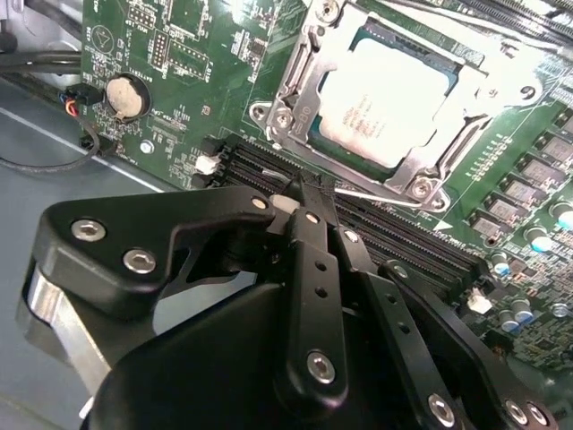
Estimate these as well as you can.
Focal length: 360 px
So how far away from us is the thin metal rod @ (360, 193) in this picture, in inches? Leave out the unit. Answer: 7
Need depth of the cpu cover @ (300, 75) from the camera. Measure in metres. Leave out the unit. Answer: 0.15
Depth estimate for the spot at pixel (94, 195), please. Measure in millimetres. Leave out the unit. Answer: 179
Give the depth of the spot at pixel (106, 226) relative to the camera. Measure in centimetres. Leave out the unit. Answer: 7
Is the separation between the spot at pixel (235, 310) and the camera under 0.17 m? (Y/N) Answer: Y
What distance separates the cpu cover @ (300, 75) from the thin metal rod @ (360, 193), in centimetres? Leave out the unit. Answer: 6
